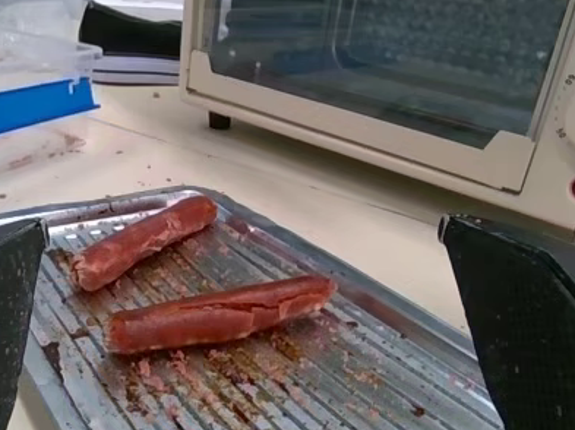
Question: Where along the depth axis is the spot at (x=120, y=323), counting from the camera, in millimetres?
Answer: It's roughly 189 mm from the lens.

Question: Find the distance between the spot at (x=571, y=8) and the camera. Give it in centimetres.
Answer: Somewhere near 29.2 cm.

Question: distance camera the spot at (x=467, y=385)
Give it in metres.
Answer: About 0.208 m from the camera.

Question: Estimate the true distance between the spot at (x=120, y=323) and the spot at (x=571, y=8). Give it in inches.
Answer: That's roughly 10.1 in.

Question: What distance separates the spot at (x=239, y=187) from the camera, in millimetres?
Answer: Its depth is about 369 mm.

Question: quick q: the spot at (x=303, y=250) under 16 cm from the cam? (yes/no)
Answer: no

